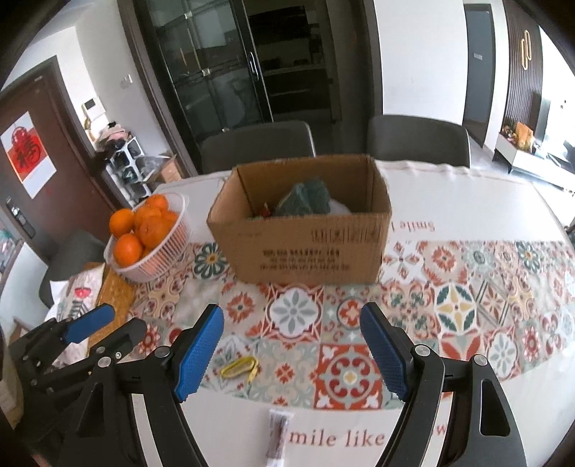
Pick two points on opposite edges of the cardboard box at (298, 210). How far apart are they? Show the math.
Real size ≈ 20.6 cm
Edge pixels: (297, 158), (301, 283)
Size in the image = sqrt((301 - 297)^2 + (283 - 158)^2) = 125 px
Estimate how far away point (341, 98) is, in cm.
128.5
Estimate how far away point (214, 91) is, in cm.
121.1
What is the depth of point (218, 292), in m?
0.392
